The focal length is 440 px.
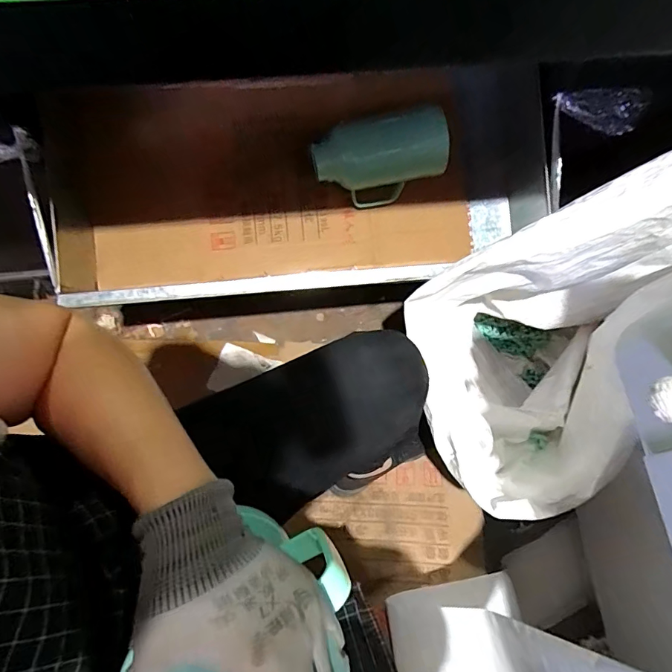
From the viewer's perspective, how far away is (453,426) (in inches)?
26.52

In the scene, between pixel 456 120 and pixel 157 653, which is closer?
pixel 157 653

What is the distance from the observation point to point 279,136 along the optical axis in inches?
29.14

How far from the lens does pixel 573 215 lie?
1.971ft

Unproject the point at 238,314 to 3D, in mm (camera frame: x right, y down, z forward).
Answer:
(-206, -45, 923)

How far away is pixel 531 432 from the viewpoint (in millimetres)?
803

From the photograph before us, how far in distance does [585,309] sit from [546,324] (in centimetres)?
7.3

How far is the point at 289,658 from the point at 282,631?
0.039 ft

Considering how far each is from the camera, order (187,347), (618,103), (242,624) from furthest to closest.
(187,347)
(618,103)
(242,624)

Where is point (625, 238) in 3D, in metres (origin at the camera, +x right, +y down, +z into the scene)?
(0.410, -0.138, 0.617)

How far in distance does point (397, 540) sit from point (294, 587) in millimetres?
592

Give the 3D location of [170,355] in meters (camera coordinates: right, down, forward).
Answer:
(-0.340, 0.041, 0.896)

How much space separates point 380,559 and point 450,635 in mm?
172

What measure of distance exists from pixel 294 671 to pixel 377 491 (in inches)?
24.11

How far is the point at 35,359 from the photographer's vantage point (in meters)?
0.30

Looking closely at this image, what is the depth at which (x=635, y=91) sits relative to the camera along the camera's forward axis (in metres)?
0.65

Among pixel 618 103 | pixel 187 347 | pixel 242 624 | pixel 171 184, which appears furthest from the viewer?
pixel 187 347

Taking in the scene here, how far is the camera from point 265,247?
0.81 m

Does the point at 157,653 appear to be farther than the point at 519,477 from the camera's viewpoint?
No

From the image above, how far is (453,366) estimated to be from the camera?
0.77 meters

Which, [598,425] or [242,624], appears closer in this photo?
[242,624]

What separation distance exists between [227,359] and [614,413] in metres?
0.68

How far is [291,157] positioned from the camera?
0.77m
